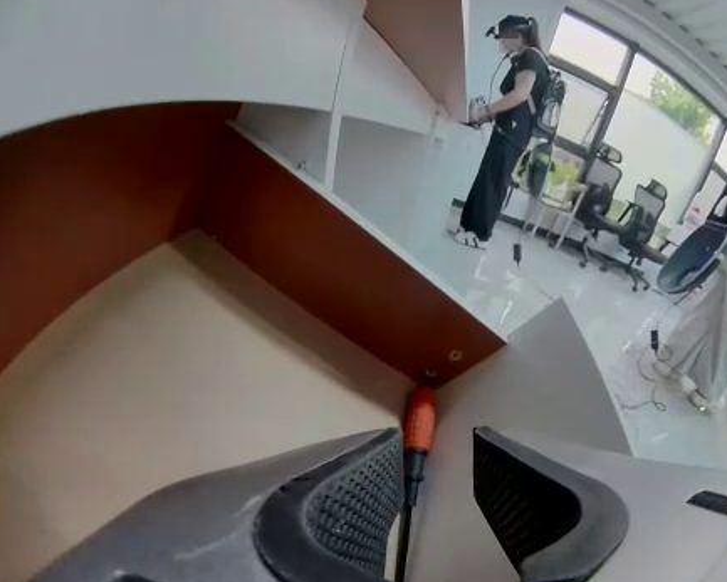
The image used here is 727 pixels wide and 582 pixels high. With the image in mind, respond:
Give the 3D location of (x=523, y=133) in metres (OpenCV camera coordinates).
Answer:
(0.888, -0.977, 1.183)

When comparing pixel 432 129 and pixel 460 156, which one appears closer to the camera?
pixel 432 129

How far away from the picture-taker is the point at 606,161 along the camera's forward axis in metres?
1.713

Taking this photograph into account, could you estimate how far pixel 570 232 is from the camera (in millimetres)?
2155

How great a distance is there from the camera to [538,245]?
6.717 ft

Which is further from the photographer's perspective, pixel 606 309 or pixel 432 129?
pixel 606 309

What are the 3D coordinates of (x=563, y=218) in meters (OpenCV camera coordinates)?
(2.093, -0.833, 2.135)

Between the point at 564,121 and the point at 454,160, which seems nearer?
the point at 454,160

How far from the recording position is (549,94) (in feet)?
3.310

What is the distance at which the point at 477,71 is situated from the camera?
1.793 metres

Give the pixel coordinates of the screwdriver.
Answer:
(422, 423)

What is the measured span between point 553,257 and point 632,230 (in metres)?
1.021

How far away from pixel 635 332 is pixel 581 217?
137.5 centimetres

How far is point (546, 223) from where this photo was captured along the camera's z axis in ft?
7.467

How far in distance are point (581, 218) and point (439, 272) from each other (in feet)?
6.244

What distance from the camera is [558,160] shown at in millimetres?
2197

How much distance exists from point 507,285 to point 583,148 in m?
2.377

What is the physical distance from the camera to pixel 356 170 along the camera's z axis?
0.670m
